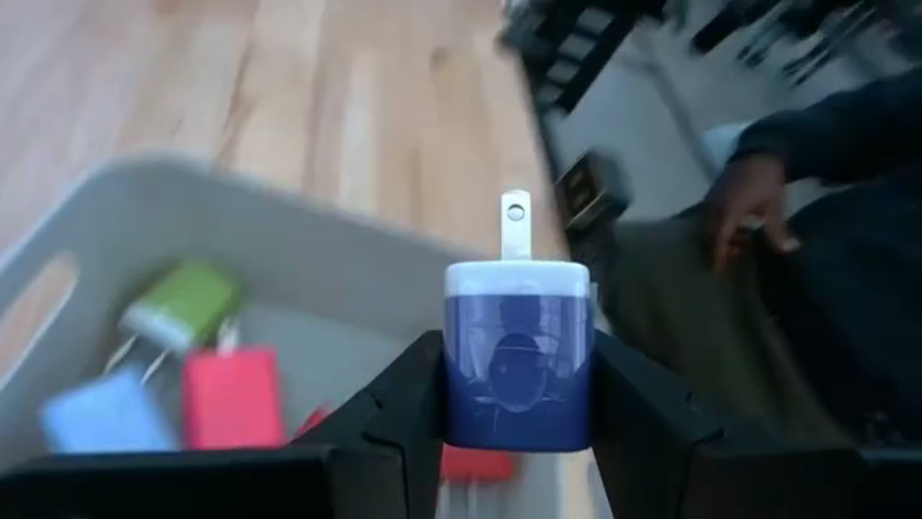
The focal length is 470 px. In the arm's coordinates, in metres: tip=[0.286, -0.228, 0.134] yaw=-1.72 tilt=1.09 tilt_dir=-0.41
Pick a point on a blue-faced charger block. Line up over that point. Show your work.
Blue-faced charger block: pixel (515, 353)
Going straight down, the gripper lands at: (507, 346)
Gap right in the image ≈ -0.010 m
Gap up in the image ≈ -0.013 m
Image right, in the arm's axes = (cos(yaw), sin(yaw)) = (cos(-1.72), sin(-1.72)) = (-0.149, -0.989)
Image up, in the arm's axes = (-sin(yaw), cos(yaw)) = (0.989, -0.149)
Move = gap right × image right + gap up × image up = -0.010 × (-0.149, -0.989) + (-0.013) × (0.989, -0.149) = (-0.011, 0.012) m
Target = tip + move = (0.286, -0.228) + (-0.011, 0.012) = (0.275, -0.216) m
Distance to move = √((-0.011)² + 0.012²) = 0.016 m
Lined up before the move (within 0.02 m)? 0.016 < 0.02, so yes
